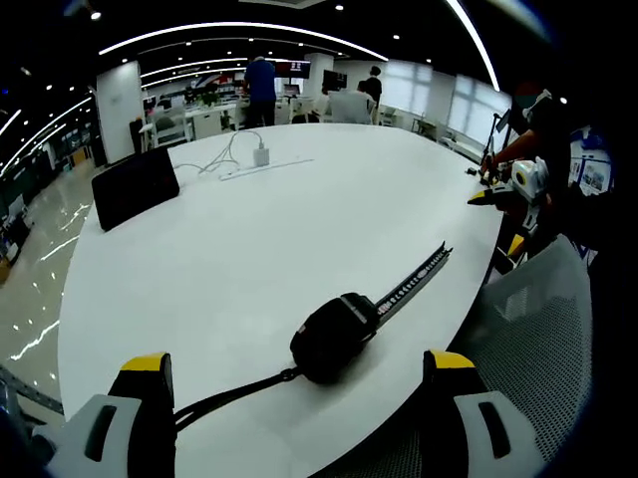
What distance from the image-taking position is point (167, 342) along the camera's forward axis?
0.199 meters

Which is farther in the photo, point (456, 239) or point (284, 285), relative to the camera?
point (456, 239)

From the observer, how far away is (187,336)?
8.24 inches

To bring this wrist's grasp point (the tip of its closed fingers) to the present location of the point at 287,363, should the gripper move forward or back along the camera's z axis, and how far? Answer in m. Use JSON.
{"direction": "forward", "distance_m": 0.086}

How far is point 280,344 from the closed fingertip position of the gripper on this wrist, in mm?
115

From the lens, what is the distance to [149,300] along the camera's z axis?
23.4 centimetres

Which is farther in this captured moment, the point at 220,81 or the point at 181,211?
the point at 220,81

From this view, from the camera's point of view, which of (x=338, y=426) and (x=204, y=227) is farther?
(x=204, y=227)

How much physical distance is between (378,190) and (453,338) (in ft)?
1.170

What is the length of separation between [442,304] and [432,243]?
132mm

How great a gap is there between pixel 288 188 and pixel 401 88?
207.75 inches

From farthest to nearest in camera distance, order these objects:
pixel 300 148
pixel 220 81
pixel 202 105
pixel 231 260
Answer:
pixel 220 81 > pixel 202 105 > pixel 300 148 > pixel 231 260

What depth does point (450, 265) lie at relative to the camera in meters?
0.310

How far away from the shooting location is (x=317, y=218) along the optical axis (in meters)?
0.372

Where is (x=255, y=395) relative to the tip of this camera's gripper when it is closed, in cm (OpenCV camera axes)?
(-5.7, 8.7, 5.8)

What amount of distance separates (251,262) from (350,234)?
165 mm

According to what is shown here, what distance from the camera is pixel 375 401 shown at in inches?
6.78

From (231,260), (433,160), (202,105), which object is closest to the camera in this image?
(231,260)

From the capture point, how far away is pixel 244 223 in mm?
353

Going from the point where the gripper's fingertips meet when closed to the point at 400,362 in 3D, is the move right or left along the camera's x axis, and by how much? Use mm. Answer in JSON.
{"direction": "right", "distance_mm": 101}

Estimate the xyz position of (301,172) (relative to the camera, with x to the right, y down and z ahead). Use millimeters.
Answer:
(-17, -197, 503)

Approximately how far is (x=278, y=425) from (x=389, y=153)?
821 mm

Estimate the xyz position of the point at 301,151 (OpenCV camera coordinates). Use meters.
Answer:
(-0.021, -0.315, 0.615)

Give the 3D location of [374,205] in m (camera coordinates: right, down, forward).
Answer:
(0.136, -0.096, 0.416)

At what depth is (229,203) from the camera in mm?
396

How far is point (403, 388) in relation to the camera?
7.09 inches

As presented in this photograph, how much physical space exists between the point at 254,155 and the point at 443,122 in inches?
189.42
